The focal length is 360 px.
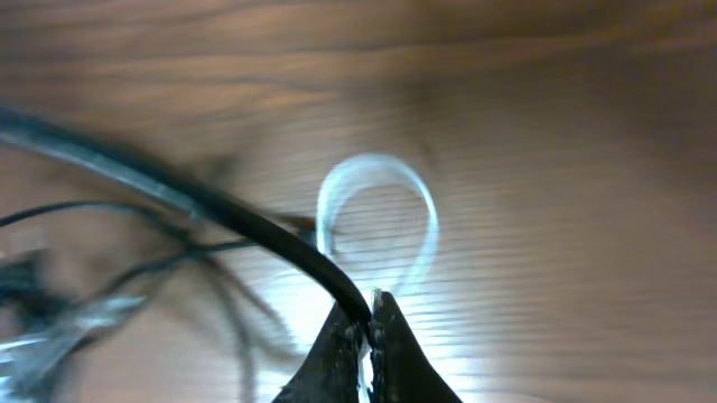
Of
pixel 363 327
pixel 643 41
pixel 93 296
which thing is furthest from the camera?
pixel 93 296

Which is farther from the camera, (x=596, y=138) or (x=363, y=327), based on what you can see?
(x=596, y=138)

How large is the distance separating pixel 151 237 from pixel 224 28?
0.406 ft

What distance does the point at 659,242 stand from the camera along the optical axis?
17.8 cm

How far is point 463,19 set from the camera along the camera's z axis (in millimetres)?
178

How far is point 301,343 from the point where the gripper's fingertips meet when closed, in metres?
0.123

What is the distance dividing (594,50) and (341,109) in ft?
0.411

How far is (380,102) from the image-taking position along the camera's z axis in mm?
186

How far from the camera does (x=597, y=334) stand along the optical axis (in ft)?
0.608

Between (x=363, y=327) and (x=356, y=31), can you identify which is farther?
(x=356, y=31)

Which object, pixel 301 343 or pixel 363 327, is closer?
pixel 363 327

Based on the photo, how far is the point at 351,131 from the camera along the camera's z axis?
0.190 m

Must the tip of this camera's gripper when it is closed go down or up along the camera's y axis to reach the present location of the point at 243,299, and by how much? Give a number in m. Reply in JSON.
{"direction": "down", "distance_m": 0.022}

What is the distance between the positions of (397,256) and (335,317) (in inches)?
4.49

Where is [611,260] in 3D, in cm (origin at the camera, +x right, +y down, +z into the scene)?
(12.9, 3.0, 18.1)

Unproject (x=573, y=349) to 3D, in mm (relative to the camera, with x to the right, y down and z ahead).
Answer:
(113, 78, 188)

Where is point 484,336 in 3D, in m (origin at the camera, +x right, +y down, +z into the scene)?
(0.069, 0.073, 0.192)

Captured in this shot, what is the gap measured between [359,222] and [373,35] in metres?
0.096

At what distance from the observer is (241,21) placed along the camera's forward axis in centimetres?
19.0

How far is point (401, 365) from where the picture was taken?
0.064 m

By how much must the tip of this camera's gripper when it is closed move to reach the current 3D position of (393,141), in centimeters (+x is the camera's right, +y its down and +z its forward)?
(2.0, -6.5, 9.3)

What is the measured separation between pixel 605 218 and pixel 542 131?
54mm

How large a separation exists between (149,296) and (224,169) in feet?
0.293

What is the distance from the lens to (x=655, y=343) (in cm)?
18.3

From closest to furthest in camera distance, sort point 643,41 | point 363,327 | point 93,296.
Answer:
1. point 363,327
2. point 643,41
3. point 93,296

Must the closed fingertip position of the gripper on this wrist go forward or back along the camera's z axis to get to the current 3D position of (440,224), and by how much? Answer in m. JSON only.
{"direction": "forward", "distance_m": 0.094}

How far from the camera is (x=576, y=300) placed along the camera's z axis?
0.185 m
